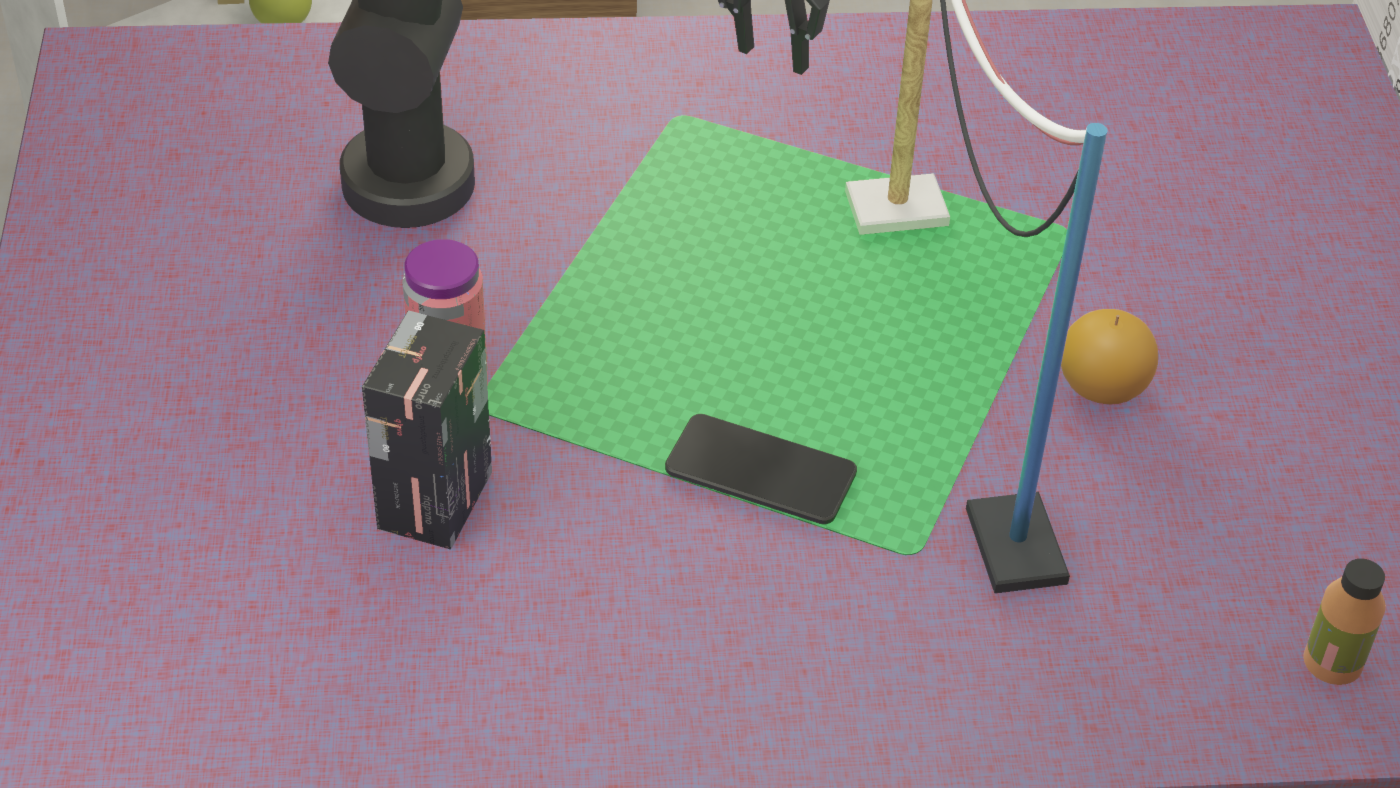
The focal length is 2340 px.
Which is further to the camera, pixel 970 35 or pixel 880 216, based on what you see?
pixel 880 216

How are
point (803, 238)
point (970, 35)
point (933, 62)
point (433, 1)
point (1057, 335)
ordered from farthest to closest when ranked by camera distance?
point (933, 62) → point (803, 238) → point (433, 1) → point (970, 35) → point (1057, 335)

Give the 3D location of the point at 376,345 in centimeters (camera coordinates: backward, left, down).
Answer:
(-205.0, 28.3, -4.3)

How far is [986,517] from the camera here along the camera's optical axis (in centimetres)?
190.9

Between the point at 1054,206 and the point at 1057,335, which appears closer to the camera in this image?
the point at 1057,335

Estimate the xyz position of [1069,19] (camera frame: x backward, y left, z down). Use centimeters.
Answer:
(-240.7, -38.0, -38.5)

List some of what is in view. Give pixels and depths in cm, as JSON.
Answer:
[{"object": "phone", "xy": [761, 468], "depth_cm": 194.9}, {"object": "bottle", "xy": [1346, 624], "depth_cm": 177.1}]

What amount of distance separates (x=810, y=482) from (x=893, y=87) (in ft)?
1.79

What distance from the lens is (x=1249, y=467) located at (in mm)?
1979

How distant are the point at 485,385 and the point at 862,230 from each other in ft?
1.50

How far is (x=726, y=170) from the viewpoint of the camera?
2224mm

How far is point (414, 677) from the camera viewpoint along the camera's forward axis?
180.1 centimetres

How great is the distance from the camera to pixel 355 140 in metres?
2.19

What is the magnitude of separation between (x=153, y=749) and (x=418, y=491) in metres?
0.28

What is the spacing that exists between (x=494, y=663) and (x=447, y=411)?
7.86 inches

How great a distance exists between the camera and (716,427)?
1980mm

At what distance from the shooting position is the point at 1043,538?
1.90 meters

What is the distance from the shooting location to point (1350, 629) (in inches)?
69.79
